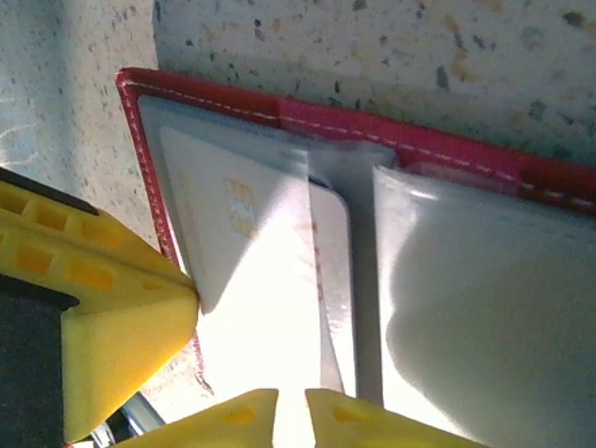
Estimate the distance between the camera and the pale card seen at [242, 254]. Around 10.9 cm.
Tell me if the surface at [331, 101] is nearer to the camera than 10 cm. Yep
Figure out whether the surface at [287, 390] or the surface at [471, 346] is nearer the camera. Pretty sure it's the surface at [471, 346].
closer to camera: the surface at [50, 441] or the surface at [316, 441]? The surface at [316, 441] is closest.
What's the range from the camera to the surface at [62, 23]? About 16.0 cm from the camera.
